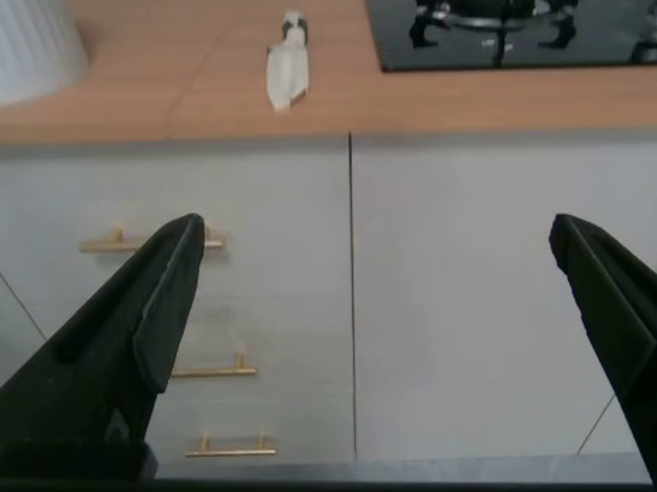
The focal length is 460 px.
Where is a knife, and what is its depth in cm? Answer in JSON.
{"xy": [288, 65], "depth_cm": 42.7}
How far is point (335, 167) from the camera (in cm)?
39.8
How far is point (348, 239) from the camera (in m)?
0.46
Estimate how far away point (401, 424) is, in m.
0.79
